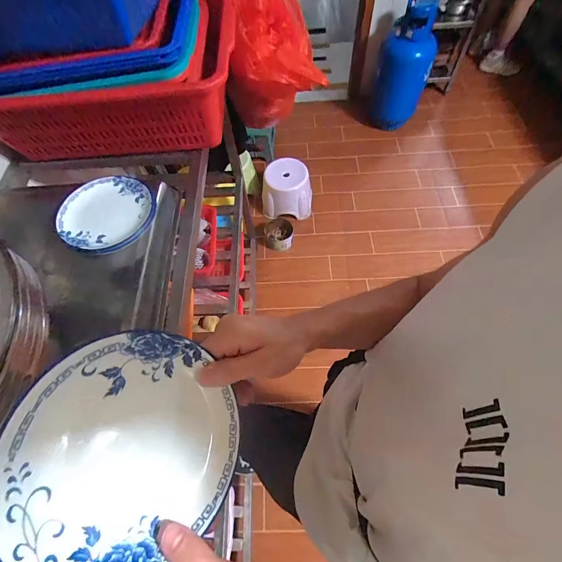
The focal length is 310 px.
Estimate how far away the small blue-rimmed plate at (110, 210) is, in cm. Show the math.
Opposite edges: (56, 215), (154, 214)
True size: about 16.7 cm
Size in pixels = sqrt((154 - 56)^2 + (215 - 214)^2) = 98 px
Distance from the camera = focal length * true size / size in pixels = 310 * 16.7 / 98 = 52.8 cm
